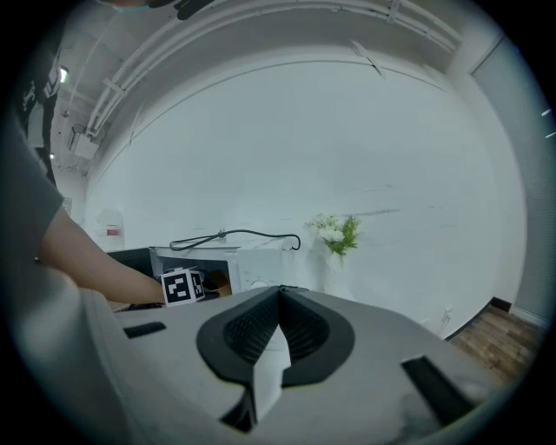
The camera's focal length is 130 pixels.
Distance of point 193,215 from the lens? 69.0 centimeters.
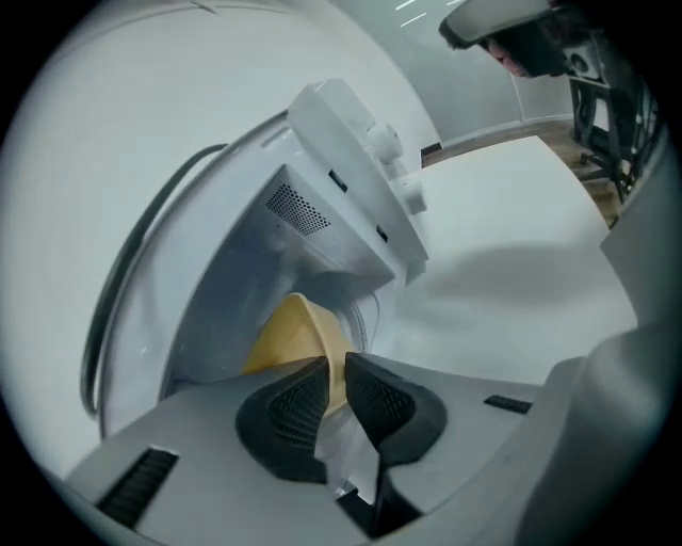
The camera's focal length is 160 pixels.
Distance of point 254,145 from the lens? 9.2 centimeters.
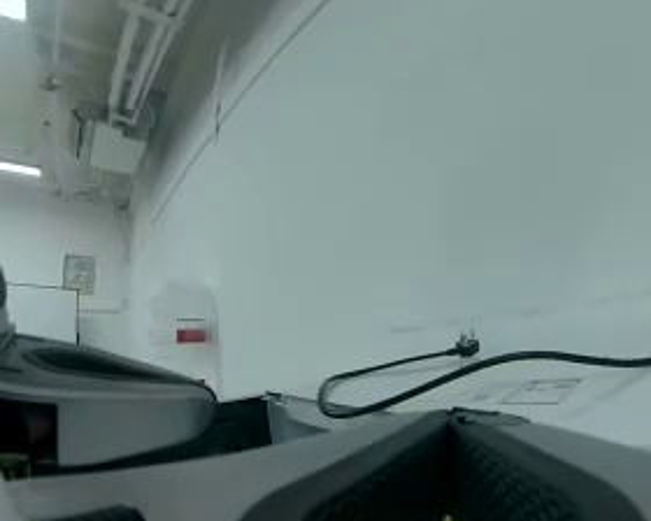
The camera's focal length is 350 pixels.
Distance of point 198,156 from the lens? 223.5 centimeters.
